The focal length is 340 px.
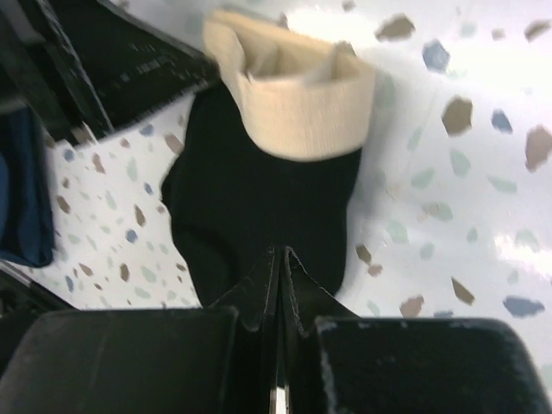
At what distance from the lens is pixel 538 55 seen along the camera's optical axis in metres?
0.157

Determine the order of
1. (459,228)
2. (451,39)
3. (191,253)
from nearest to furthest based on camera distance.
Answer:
(451,39) → (459,228) → (191,253)

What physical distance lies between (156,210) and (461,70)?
0.244m

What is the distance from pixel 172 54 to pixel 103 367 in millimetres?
195

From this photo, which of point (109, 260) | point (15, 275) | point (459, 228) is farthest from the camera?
point (15, 275)

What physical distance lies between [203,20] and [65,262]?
1.004 feet

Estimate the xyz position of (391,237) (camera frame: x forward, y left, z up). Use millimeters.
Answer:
(211, -67, -16)

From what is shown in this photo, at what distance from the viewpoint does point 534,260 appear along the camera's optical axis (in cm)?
18.1

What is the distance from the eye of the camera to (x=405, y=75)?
0.598ft

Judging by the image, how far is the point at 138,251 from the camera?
0.318 meters

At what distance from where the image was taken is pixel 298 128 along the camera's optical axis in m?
0.157

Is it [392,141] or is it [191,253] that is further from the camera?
[191,253]

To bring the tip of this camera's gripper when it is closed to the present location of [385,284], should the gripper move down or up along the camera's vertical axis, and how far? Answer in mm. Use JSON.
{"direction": "down", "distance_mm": 29}

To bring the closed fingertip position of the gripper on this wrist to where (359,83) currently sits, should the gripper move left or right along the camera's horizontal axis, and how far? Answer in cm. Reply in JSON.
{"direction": "right", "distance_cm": 3.5}

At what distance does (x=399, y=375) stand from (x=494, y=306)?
20.6cm

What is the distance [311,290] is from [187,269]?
224 millimetres

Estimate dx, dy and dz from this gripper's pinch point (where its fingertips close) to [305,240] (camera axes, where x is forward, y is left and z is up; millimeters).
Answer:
(83, -17, -1)

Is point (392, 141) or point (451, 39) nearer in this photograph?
point (451, 39)

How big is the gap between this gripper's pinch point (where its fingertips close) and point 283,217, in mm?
86

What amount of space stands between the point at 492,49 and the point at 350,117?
0.079m

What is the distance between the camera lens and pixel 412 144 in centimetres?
19.1

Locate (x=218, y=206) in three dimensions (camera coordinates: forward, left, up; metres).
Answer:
(0.255, 0.048, 0.004)

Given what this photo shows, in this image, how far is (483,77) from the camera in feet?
0.551

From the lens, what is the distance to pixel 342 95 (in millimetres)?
151

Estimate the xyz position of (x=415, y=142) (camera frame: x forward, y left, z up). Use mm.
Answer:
(190, -74, 39)

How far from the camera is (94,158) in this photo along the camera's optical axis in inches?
12.11
